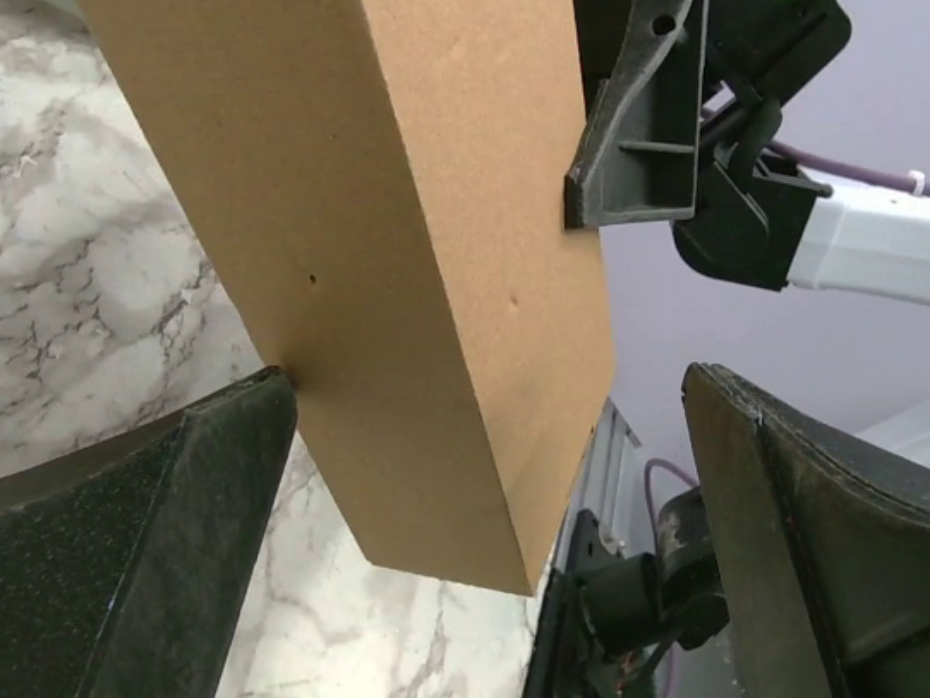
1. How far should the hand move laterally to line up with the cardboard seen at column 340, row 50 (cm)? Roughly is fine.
About 2 cm to the left.
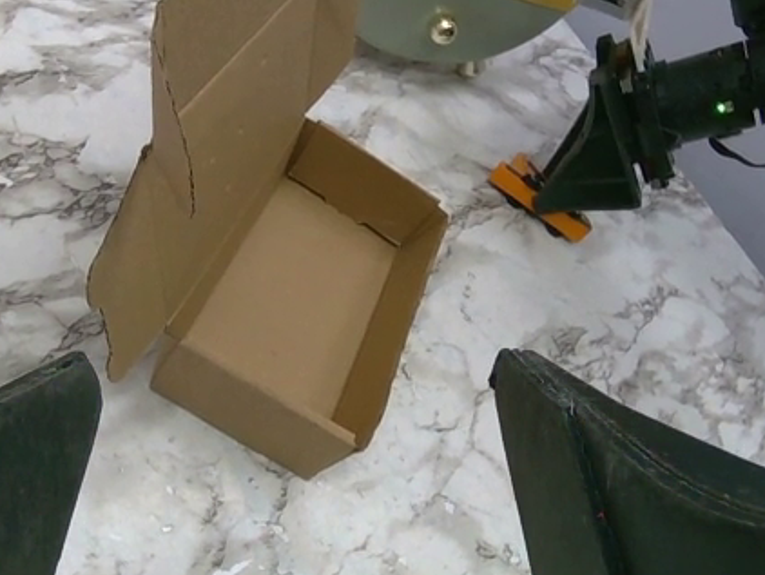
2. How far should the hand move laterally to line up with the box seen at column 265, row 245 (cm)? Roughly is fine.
About 3 cm to the left.
